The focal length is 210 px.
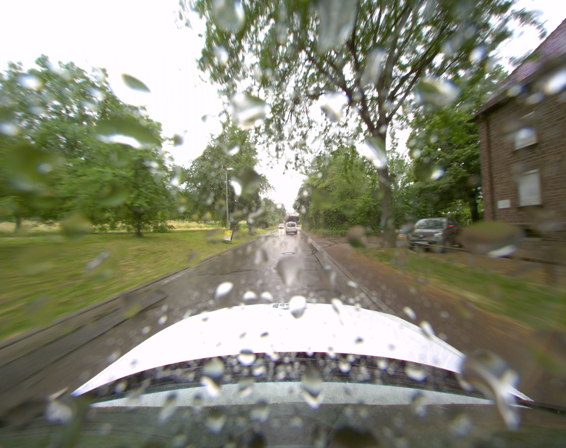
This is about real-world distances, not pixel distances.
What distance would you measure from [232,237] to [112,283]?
16.2 meters

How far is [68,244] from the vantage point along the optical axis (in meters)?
8.37

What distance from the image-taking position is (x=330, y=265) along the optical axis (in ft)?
25.4

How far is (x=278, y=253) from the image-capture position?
35.2ft

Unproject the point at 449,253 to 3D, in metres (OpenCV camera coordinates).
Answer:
(6.65, 1.23, 8.64)

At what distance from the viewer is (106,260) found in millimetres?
7244

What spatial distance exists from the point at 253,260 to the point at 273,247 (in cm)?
484

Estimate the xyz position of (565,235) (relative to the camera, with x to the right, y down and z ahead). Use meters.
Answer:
(13.39, 0.62, 10.19)

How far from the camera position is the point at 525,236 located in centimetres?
1209

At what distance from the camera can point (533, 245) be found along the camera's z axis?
968 centimetres

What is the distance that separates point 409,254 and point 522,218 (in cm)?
1002

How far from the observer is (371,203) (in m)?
19.4

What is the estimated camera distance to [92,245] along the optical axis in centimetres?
884

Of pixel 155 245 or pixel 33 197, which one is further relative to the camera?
pixel 155 245

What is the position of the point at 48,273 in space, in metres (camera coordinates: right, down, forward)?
(-6.14, 1.29, 5.45)

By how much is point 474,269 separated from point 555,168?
10730 mm

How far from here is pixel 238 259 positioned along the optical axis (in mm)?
9295

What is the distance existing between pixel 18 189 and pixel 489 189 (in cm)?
2243

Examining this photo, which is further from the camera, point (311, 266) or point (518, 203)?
point (518, 203)

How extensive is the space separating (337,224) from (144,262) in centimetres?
1798

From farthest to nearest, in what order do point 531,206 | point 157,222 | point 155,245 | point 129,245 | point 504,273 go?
point 157,222 > point 531,206 > point 155,245 > point 129,245 > point 504,273

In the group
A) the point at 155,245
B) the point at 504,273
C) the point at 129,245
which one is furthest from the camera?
the point at 155,245

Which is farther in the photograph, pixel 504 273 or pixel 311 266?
pixel 311 266
